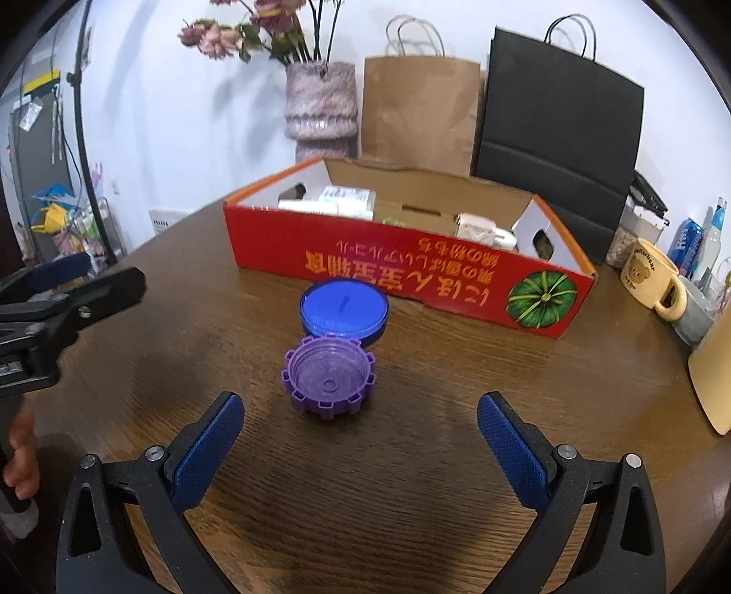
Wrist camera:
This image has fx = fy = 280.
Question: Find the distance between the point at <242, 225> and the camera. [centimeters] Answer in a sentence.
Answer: The distance from the camera to the point at <242, 225> is 22.9 centimetres.

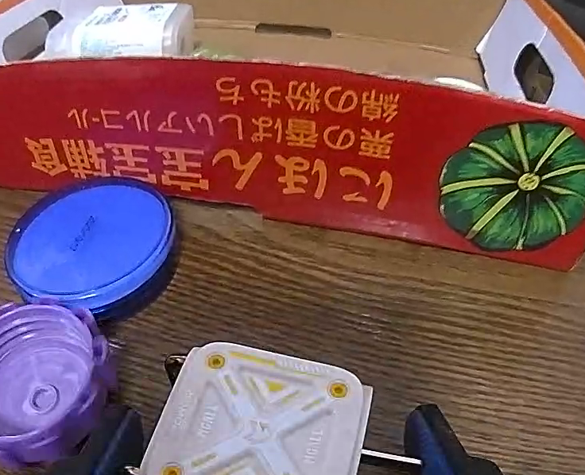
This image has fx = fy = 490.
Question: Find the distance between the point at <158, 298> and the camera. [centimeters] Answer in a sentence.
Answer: The distance from the camera to the point at <158, 298> is 16.5 centimetres.

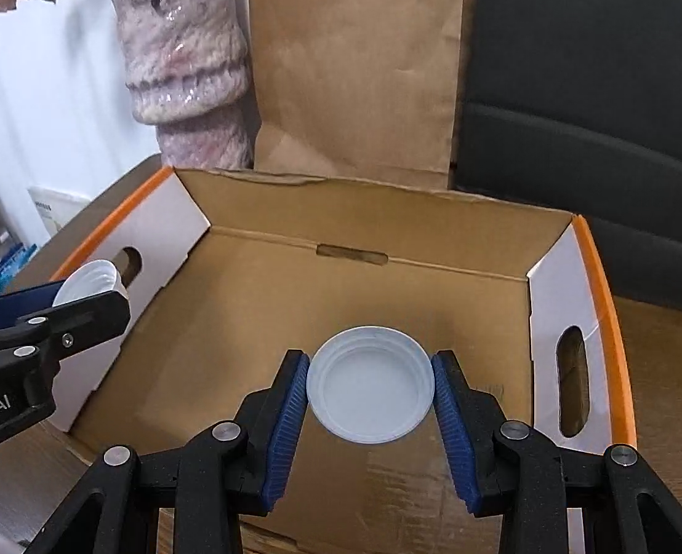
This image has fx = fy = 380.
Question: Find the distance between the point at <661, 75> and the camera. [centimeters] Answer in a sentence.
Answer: The distance from the camera to the point at <661, 75> is 14.3 centimetres.

